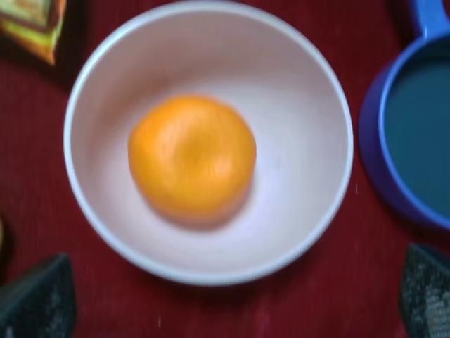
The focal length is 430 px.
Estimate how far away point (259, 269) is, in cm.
21.5
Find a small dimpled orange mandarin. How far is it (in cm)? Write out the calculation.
Position in the image: (193, 147)
Opposite edges: (154, 109), (233, 207)
Span in pixels = sqrt((233 - 154)**2 + (207 - 109)**2) = 126 px
Real span ~ 7.2 cm
Distance from the camera = focal length * real span / span in pixels = 430 * 7.2 / 126 = 24.6 cm
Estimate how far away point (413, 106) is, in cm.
31.3
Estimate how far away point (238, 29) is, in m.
0.23
